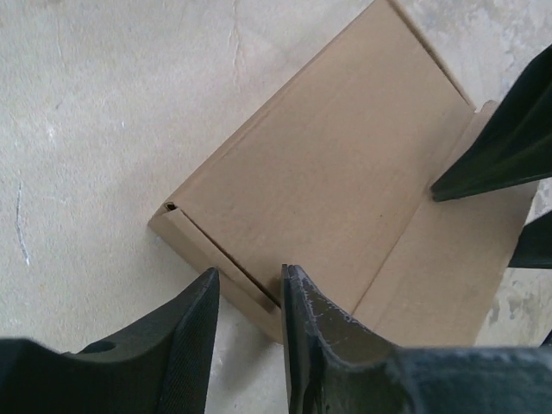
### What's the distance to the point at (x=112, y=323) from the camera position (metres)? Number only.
0.170

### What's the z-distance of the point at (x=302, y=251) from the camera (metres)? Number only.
0.162

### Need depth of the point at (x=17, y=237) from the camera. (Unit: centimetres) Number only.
15.9

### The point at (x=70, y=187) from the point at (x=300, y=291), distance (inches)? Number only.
4.9

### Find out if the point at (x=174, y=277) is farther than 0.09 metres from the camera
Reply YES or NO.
YES.

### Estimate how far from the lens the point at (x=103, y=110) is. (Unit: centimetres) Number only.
18.2

